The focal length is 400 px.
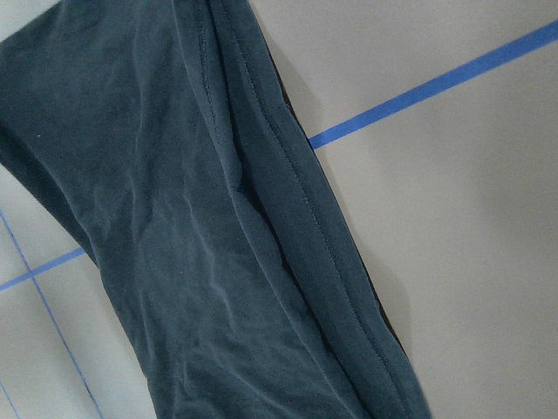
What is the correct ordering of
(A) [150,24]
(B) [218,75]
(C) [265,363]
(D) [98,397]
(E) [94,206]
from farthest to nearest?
(D) [98,397] > (E) [94,206] > (C) [265,363] > (A) [150,24] > (B) [218,75]

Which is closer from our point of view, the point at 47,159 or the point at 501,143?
the point at 501,143

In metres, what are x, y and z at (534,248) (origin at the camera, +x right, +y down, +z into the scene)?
(0.162, 0.025, 0.255)

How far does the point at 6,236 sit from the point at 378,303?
610mm

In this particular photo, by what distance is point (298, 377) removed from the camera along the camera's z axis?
38.5cm

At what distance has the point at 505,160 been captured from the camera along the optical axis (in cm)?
25.0

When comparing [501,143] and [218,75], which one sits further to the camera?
[218,75]

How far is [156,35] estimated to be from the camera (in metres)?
0.353

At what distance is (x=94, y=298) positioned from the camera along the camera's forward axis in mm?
556

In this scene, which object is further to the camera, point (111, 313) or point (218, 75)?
point (111, 313)

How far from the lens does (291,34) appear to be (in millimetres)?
299

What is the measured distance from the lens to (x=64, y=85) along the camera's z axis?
445 millimetres

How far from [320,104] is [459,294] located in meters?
0.171

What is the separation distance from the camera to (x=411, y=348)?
1.051 ft

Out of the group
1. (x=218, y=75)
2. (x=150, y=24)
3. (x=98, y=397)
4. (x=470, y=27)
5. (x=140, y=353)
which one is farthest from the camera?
(x=98, y=397)

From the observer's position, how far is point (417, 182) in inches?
11.09

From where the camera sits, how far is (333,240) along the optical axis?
0.319 metres

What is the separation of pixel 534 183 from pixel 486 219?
0.118 feet

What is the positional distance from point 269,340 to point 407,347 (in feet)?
0.438

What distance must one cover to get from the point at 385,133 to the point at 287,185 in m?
0.087

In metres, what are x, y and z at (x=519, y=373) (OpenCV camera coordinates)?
(0.167, 0.115, 0.281)

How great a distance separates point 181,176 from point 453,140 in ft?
0.813

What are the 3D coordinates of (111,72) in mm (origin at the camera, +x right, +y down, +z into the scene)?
(-168, -136, 401)
